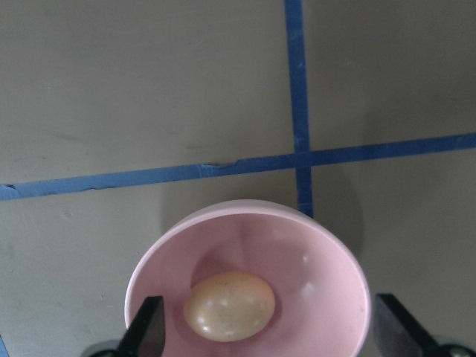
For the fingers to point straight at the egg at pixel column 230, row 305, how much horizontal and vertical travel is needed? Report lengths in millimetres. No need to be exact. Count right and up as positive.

[-18, -25]

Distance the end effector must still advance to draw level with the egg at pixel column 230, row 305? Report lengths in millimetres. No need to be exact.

49

